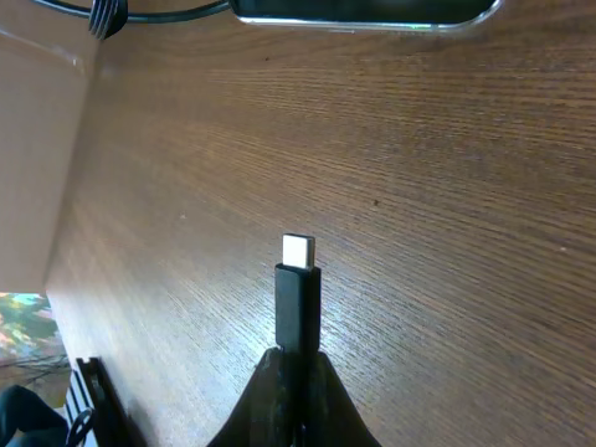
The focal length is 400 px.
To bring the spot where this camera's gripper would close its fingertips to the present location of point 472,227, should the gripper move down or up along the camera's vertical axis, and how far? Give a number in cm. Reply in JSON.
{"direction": "up", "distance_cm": 3.3}

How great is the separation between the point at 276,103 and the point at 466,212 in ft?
0.483

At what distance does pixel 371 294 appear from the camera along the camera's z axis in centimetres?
17.6

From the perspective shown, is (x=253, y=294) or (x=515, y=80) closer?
(x=515, y=80)

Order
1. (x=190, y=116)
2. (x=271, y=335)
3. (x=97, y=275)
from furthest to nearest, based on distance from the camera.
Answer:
1. (x=97, y=275)
2. (x=190, y=116)
3. (x=271, y=335)

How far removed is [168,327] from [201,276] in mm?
61

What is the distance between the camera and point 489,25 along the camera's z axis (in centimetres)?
15.3

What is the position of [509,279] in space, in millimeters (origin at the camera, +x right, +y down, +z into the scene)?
(71, 19, 134)

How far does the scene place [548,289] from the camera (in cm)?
12.5

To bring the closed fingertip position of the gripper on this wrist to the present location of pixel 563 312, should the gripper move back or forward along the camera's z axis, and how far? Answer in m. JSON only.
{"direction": "forward", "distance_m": 0.026}

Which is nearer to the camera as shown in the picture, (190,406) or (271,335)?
(271,335)

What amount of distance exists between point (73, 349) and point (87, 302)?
6.9 centimetres

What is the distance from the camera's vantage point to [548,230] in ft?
0.418

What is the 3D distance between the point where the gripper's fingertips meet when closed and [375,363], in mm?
84

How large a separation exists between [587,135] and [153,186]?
351 mm

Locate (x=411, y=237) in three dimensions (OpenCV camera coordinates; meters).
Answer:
(0.047, 0.006, 0.165)

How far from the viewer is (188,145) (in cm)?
34.1

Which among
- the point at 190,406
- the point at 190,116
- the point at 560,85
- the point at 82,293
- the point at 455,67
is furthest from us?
the point at 82,293

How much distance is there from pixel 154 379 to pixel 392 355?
0.233m

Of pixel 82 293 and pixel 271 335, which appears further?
pixel 82 293

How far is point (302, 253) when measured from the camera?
0.285 ft

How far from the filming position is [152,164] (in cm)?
39.8

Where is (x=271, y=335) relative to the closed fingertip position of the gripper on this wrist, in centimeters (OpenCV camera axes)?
(-1.6, 2.8, 12.9)

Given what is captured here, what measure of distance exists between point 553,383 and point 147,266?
33.0 centimetres

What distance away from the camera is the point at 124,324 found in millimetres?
391

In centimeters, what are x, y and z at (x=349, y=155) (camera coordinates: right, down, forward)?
(2.5, -3.3, 19.8)

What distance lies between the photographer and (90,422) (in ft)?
1.168
